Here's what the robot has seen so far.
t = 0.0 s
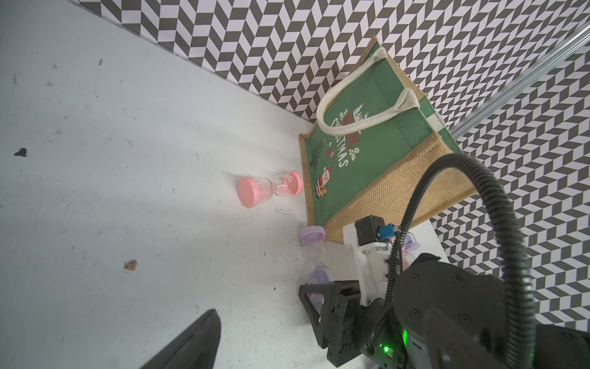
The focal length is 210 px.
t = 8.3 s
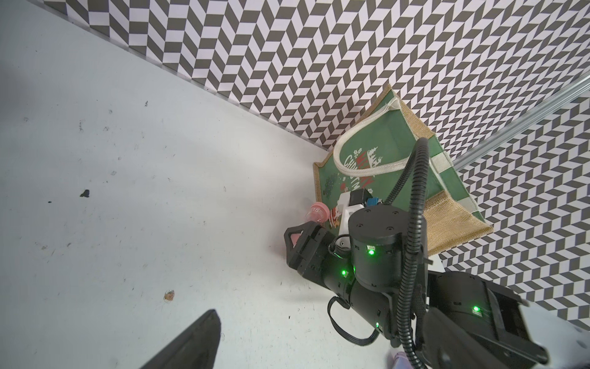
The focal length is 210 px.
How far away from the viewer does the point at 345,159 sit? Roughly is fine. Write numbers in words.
Seventeen inches
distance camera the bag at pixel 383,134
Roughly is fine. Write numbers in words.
Fourteen inches
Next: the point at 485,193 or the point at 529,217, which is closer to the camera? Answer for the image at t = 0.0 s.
The point at 485,193
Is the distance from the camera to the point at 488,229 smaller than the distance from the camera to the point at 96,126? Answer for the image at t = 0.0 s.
Nope
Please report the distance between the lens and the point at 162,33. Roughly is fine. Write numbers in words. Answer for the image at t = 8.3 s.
Fifteen inches
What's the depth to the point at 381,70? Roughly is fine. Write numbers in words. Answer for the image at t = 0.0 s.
Twelve inches
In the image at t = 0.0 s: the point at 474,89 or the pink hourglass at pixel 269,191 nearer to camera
The pink hourglass at pixel 269,191
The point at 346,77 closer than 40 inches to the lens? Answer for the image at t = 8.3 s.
Yep
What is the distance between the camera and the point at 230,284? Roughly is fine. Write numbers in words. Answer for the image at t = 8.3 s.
Eleven inches
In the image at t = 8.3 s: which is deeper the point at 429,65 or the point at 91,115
The point at 429,65
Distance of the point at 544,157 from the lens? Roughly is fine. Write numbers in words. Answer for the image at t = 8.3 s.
Twenty-five inches
